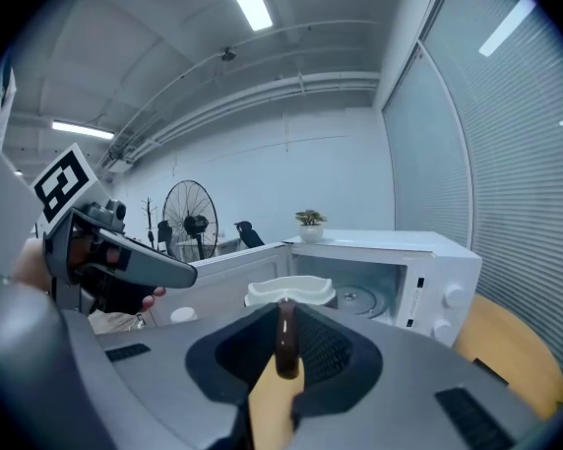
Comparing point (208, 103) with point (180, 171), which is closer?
point (208, 103)

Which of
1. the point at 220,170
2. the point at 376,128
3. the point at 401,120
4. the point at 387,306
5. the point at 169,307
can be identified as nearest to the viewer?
the point at 169,307

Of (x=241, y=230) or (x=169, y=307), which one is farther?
(x=241, y=230)

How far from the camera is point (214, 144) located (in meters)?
2.423

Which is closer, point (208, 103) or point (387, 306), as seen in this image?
point (387, 306)

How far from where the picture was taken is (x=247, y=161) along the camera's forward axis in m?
2.269

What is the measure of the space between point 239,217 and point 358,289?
2161mm

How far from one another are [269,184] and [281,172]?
258mm

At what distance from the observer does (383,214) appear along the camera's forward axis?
1697mm

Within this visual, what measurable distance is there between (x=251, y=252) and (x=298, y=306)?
23.3 centimetres

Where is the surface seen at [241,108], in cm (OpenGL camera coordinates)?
(-60.4, 171.2, -186.5)

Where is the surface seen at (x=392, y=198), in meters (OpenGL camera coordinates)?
(1.416, 0.355, -1.619)

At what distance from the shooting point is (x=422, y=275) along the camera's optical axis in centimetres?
21.2

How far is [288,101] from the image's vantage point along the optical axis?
2.006 m

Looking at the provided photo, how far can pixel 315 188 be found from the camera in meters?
1.994

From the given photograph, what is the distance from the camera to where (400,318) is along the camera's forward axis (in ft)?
0.786

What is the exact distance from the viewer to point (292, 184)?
2.090 metres

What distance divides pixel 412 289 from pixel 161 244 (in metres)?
3.256

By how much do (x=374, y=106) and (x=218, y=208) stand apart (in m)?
2.963

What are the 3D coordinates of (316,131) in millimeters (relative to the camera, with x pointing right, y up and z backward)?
(494, 1372, -1945)

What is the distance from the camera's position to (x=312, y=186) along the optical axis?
200.7 cm

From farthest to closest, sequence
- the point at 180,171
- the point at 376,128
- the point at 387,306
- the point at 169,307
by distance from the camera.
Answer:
the point at 180,171 > the point at 376,128 > the point at 387,306 > the point at 169,307

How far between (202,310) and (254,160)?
2332 mm
